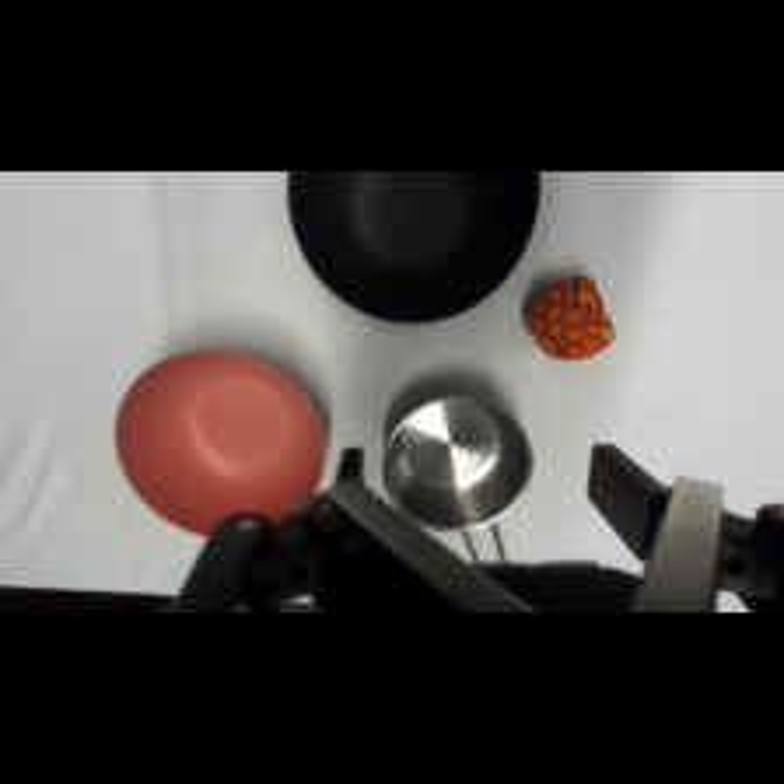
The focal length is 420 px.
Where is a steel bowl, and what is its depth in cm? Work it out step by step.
Pixel: (456, 463)
Edges: (408, 417), (505, 513)
Span in pixels = √((505 - 408)² + (513 - 417)²) = 136 px
Physical span ≈ 12.8 cm
Distance from the camera = focal length × physical span / span in pixels = 420 × 12.8 / 136 = 39.5 cm
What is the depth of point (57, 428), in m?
0.408
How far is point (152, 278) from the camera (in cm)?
36.6
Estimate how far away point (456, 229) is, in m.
0.352
